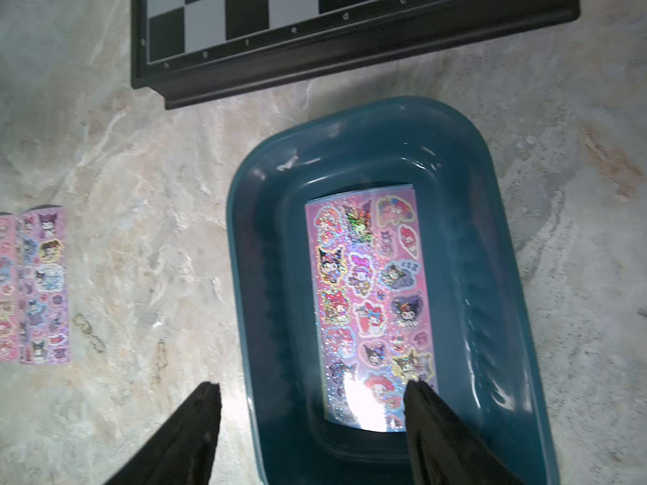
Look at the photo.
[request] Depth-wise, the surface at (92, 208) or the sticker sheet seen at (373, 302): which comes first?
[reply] It's the sticker sheet seen at (373, 302).
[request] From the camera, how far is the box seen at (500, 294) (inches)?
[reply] Approximately 7in.
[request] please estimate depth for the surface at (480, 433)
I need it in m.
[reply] It's 0.20m away.
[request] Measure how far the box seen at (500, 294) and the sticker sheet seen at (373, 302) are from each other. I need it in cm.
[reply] It's about 8cm.
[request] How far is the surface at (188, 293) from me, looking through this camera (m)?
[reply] 0.26m, roughly.
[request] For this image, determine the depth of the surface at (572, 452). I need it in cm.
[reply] Estimated at 20cm.
